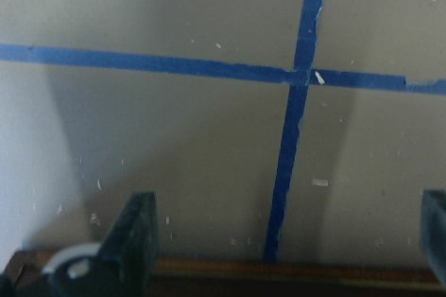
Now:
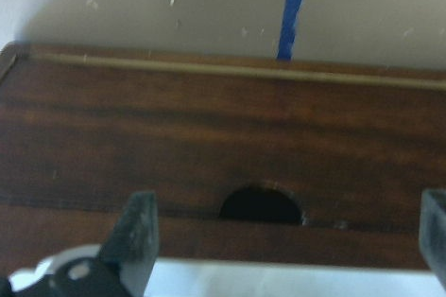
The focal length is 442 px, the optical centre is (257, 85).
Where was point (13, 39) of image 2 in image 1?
[20, 245]
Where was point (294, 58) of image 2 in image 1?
[278, 260]
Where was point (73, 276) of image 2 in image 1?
on the gripper
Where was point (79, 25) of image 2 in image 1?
[82, 235]
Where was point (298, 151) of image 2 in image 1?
out of view
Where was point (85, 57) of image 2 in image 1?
hidden
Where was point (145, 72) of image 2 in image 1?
hidden
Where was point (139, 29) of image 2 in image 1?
hidden
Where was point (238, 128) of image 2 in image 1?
out of view
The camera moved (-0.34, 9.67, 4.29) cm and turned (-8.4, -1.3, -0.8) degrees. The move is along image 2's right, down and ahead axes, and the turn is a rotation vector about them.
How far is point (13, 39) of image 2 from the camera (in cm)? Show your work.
Match in image 1: (20, 245)
Lens distortion: small
Corrected for the turn = (20, 245) rotated by (8.4, 1.3, 0.8) degrees = (40, 171)
Shift in y = 171 - 39 = 132 px
Pixels from centre = 171 - 85 = 86 px
Depth = (focal length · move down - pixels from centre · move ahead) / shift = (442 · 9.67 - 86 · 4.29) / 132 = (4274.14 - 368.94) / 132 = 3905.2 / 132 = 29.6 cm
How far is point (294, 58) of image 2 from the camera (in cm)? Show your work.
Match in image 1: (278, 260)
Lens distortion: small
Corrected for the turn = (278, 260) rotated by (8.4, 1.3, 0.8) degrees = (285, 189)
Shift in y = 189 - 58 = 131 px
Pixels from centre = 189 - 85 = 104 px
Depth = (focal length · move down - pixels from centre · move ahead) / shift = (442 · 9.67 - 104 · 4.29) / 131 = (4274.14 - 446.16) / 131 = 3827.98 / 131 = 29.2 cm
